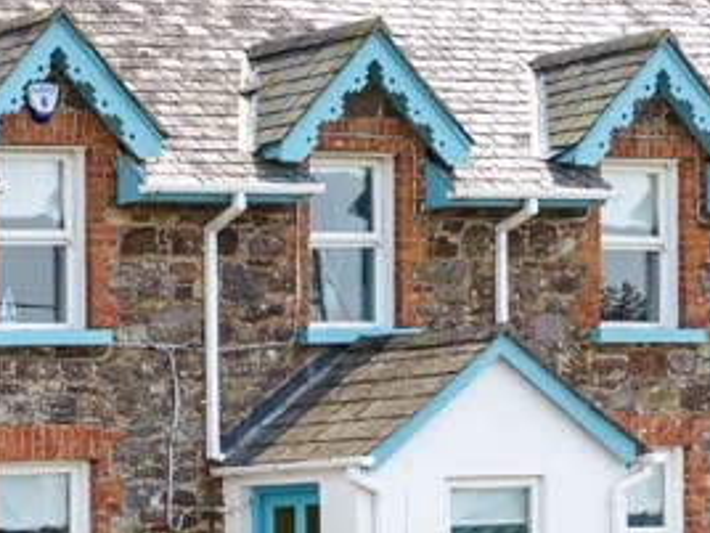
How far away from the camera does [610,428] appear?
28645 mm

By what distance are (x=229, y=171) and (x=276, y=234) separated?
0.85 meters

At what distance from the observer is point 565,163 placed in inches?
1217

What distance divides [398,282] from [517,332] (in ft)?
3.96

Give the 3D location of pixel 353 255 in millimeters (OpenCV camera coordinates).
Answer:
(-11, -89, 30406)

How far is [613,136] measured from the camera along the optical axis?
31299mm

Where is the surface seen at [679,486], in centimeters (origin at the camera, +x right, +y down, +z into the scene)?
(282, 191, 3159)

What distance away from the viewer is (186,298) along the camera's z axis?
29.3 m

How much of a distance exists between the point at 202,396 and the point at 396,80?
120 inches

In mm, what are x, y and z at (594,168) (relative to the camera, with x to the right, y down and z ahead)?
(2056, -842, 31168)

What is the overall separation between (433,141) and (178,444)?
333 centimetres

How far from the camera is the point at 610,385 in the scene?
1233 inches

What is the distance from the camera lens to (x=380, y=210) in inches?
1198

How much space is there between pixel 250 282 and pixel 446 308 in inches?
74.1

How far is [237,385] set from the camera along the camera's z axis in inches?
1162

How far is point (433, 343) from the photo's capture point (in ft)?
94.8

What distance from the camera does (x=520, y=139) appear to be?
3115cm

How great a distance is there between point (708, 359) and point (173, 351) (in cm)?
527
